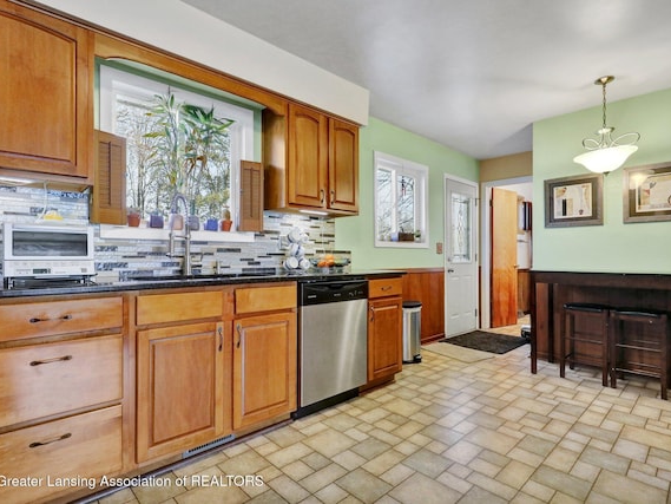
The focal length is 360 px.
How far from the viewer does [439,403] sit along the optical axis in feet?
8.98

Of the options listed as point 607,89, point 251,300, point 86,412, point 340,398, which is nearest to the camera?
point 86,412

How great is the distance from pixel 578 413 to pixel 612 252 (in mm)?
1754

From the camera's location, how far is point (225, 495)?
1675 millimetres

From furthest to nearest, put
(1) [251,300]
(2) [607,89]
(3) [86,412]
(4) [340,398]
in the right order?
(2) [607,89], (4) [340,398], (1) [251,300], (3) [86,412]

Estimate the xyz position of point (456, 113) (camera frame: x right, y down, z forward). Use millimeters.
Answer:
(1282, -1454, 3786)

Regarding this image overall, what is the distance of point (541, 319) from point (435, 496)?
113 inches

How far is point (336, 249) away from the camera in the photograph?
3.62 meters

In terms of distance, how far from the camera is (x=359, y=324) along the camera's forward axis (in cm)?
275

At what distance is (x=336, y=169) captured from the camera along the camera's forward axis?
10.3ft

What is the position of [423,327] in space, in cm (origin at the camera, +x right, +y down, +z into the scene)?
(111, 94, 449)

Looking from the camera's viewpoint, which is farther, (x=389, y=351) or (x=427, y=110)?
(x=427, y=110)

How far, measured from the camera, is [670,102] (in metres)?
3.19

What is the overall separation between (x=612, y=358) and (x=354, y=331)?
231 centimetres

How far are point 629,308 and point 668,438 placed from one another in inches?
50.5

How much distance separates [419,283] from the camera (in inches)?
175

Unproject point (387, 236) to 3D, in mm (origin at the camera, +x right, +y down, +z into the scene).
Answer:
(616, -181, 4253)

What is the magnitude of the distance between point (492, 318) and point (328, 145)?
392 centimetres

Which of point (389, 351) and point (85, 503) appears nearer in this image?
point (85, 503)

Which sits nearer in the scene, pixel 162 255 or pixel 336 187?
pixel 162 255

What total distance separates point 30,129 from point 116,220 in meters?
0.58

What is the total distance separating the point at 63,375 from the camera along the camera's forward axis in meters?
1.52

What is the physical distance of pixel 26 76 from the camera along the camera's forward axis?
1682 mm
